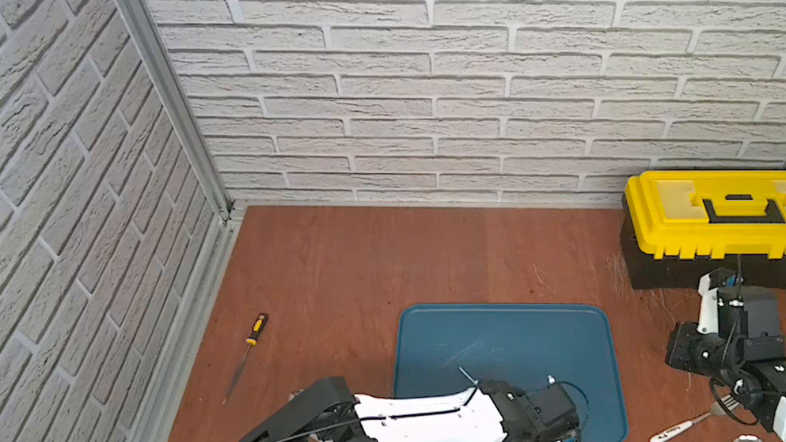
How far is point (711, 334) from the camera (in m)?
0.775
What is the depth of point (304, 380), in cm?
99.0
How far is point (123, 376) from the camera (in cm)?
92.6
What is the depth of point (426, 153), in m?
1.165
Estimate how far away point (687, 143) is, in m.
1.144
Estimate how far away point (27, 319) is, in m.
0.714
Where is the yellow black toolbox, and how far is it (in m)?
(679, 228), 0.972 m
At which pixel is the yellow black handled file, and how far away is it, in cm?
(258, 326), 103.1 cm
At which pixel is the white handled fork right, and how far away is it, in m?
(657, 439), 0.902 m
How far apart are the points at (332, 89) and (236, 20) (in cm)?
18.9
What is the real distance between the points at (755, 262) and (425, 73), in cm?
67.2
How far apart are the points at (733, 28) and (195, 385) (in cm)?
108.6
